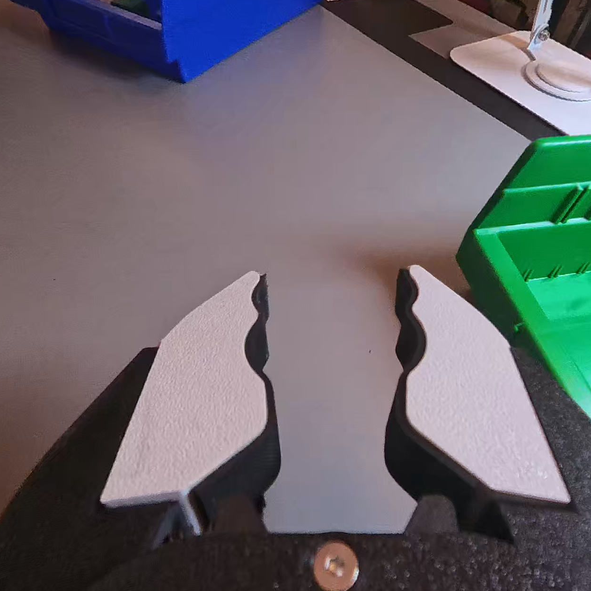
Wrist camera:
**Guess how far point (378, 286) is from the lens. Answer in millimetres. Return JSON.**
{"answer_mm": 246}

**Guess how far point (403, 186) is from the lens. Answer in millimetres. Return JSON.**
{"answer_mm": 303}

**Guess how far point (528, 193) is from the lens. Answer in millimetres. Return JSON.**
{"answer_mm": 187}

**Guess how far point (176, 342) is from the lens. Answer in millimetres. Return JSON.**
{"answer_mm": 97}

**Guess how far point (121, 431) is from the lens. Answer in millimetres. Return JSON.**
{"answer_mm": 76}

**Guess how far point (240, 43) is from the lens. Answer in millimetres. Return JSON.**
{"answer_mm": 419}

